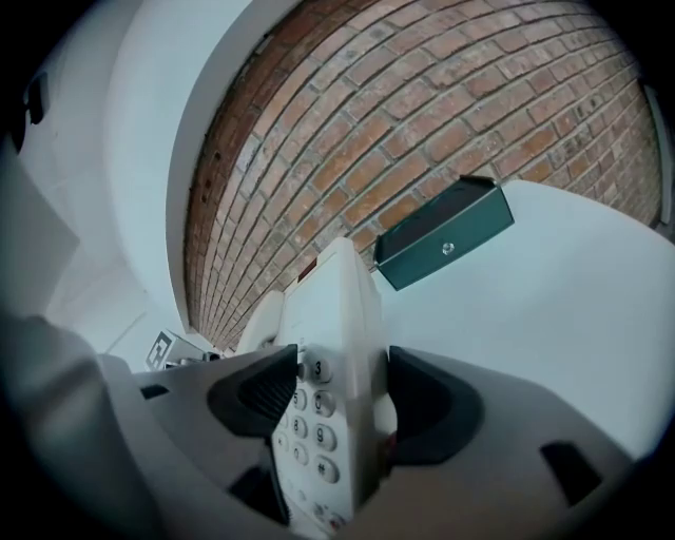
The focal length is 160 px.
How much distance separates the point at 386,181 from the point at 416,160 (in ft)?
0.262

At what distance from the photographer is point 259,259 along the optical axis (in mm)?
573

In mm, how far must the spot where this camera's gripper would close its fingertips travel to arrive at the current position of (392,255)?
205

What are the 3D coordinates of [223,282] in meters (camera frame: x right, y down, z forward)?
(-0.632, 0.057, 0.755)

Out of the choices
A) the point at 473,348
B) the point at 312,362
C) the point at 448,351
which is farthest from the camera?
the point at 448,351

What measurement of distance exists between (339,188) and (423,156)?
0.204 metres

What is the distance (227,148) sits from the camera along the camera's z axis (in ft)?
1.191

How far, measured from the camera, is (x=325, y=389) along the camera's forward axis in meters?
0.077

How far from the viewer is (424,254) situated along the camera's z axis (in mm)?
245

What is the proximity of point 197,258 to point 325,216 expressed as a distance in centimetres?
82.8

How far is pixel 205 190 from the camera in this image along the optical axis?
469mm

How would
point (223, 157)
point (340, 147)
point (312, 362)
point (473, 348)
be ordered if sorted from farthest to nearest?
point (223, 157) > point (340, 147) > point (473, 348) > point (312, 362)

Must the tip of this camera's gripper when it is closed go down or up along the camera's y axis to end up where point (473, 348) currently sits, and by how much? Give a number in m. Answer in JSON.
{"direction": "down", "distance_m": 0.035}

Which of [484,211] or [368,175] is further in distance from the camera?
[368,175]

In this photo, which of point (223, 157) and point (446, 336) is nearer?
point (446, 336)

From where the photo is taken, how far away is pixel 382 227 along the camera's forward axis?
0.385 m

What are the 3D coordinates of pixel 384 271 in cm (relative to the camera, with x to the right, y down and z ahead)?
(8.2, 0.0, 28.6)

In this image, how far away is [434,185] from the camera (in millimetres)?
298

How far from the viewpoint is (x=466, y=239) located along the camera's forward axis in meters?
0.209

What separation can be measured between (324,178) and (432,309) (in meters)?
0.364

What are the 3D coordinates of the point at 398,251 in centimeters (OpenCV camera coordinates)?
(10.0, -3.4, 26.4)

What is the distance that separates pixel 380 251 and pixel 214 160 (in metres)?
0.612

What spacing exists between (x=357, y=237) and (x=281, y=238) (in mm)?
247

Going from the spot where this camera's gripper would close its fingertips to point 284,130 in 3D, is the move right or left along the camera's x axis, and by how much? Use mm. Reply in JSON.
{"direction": "left", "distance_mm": 132}

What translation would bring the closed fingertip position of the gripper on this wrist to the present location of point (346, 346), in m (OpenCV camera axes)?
(0.010, -0.015, -0.029)

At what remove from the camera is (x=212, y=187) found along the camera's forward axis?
0.454 metres

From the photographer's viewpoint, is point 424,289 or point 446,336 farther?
point 424,289
